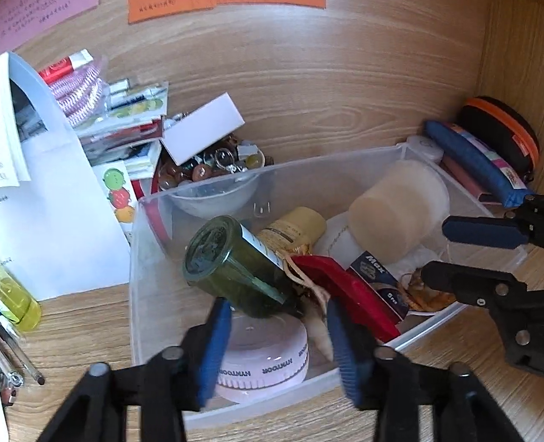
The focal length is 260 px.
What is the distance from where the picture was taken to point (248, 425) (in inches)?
5.04

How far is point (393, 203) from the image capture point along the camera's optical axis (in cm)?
15.6

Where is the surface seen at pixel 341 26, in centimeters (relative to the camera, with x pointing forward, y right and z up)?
(23.6, 7.8, 23.1)

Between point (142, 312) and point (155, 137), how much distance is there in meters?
0.127

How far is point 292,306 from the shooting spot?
143 millimetres

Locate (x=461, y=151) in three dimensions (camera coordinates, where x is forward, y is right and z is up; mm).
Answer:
(295, 272, 106)

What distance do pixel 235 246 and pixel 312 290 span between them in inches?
1.87

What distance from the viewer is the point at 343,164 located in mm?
222

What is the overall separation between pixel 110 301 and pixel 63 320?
0.061 m

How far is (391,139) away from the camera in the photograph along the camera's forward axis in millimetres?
364

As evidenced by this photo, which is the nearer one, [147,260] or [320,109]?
[147,260]

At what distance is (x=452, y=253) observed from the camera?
19.5 centimetres

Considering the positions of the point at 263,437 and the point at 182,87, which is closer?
the point at 263,437

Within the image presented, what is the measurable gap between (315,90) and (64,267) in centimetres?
33.3

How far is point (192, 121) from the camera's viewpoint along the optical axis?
206 mm

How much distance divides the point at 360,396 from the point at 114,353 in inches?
7.58

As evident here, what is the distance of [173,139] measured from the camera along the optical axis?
209 millimetres

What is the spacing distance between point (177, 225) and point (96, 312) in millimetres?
115

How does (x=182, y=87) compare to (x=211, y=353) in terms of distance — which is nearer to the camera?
(x=211, y=353)

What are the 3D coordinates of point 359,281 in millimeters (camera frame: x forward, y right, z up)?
(128, 45, -31)

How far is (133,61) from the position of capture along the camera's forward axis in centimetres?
20.4

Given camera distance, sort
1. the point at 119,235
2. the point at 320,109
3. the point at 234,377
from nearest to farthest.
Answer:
the point at 234,377, the point at 119,235, the point at 320,109

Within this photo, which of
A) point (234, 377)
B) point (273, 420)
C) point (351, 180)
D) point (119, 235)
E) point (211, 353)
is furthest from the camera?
point (351, 180)
